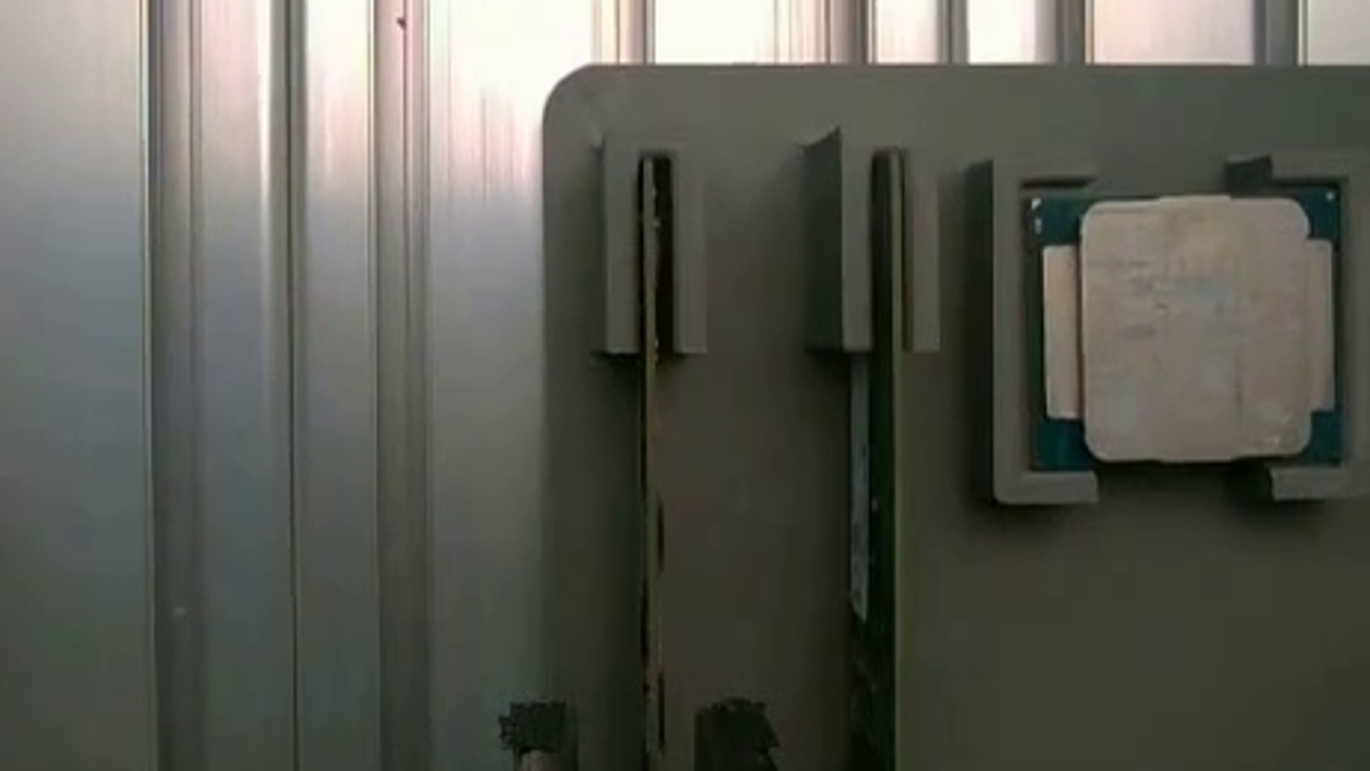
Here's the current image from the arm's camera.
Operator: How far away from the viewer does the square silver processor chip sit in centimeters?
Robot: approx. 19.0 cm
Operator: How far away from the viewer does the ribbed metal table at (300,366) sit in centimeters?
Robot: approx. 20.7 cm
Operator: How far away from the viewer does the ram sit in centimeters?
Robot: approx. 18.7 cm
